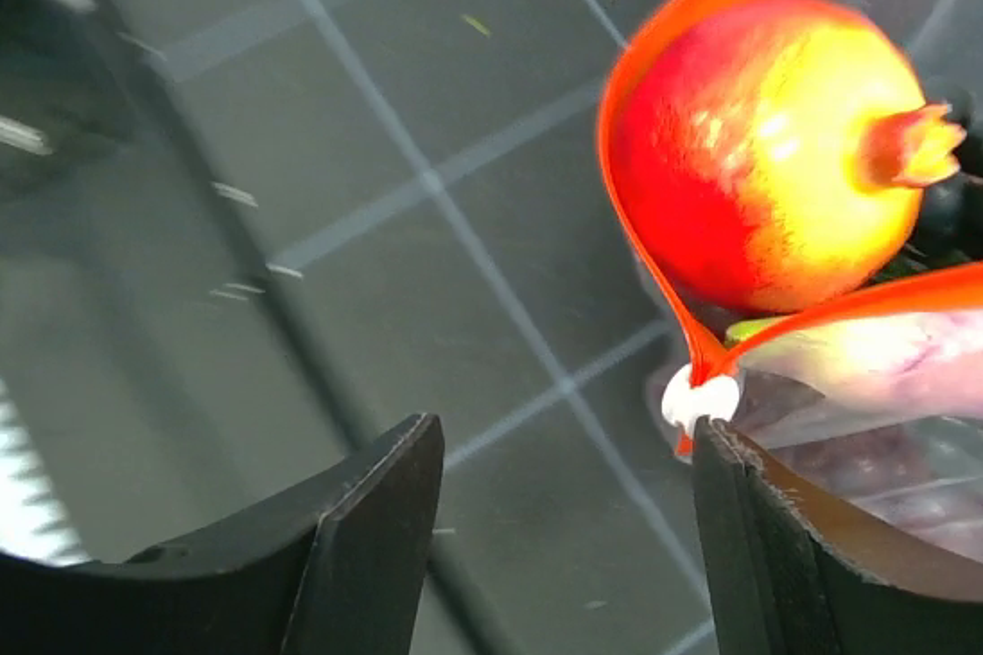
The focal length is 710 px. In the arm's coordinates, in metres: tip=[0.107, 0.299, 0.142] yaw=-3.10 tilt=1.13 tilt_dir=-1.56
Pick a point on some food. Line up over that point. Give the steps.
Food: at (779, 144)
Going straight down, the gripper lands at: (548, 482)
Gap right in the picture ≈ 0.042 m
Gap up in the picture ≈ 0.056 m
Picture right, in the arm's axes = (cos(yaw), sin(yaw)) = (cos(-3.10), sin(-3.10)) = (-0.999, -0.042)
Picture up, in the arm's axes = (-sin(yaw), cos(yaw)) = (0.042, -0.999)
Move = gap right * picture right + gap up * picture up = 0.042 * (-0.999, -0.042) + 0.056 * (0.042, -0.999) = (-0.040, -0.058) m
New position = tip + move = (0.107, 0.299) + (-0.040, -0.058) = (0.067, 0.241) m
Distance to move = sqrt((-0.040)^2 + (-0.058)^2) = 0.070 m
Lined up already (within 0.02 m)? 0.070 >= 0.02, so no
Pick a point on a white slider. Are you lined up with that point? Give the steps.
White slider: at (714, 399)
Going straight down, the gripper lands at: (548, 482)
Gap right in the picture ≈ 0.033 m
Gap up in the picture ≈ 0.009 m
Picture right, in the arm's axes = (cos(yaw), sin(yaw)) = (cos(-3.10), sin(-3.10)) = (-0.999, -0.042)
Picture up, in the arm's axes = (-sin(yaw), cos(yaw)) = (0.042, -0.999)
Move = gap right * picture right + gap up * picture up = 0.033 * (-0.999, -0.042) + 0.009 * (0.042, -0.999) = (-0.033, -0.010) m
New position = tip + move = (0.107, 0.299) + (-0.033, -0.010) = (0.074, 0.289) m
Distance to move = sqrt((-0.033)^2 + (-0.010)^2) = 0.034 m
Lined up (within 0.02 m)? 0.034 >= 0.02, so no
